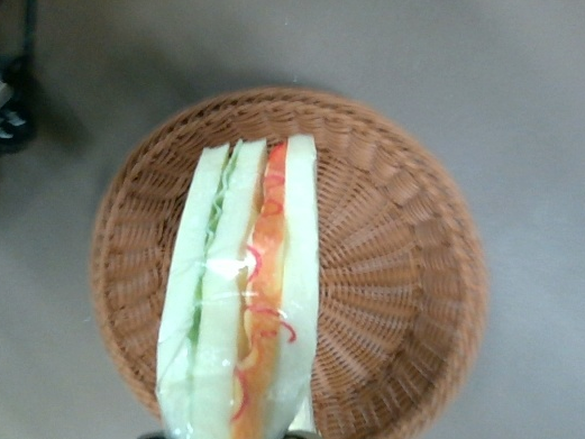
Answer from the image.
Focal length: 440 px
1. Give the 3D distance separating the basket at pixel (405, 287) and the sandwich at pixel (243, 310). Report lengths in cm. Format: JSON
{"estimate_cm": 24.2}
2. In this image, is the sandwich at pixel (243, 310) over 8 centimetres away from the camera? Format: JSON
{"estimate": true}
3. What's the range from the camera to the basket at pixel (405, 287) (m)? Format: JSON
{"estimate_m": 0.338}
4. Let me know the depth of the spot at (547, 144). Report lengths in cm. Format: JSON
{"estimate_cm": 31.7}
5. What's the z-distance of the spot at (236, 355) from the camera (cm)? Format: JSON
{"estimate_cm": 11.5}
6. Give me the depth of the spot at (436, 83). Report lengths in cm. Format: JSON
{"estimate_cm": 32.4}
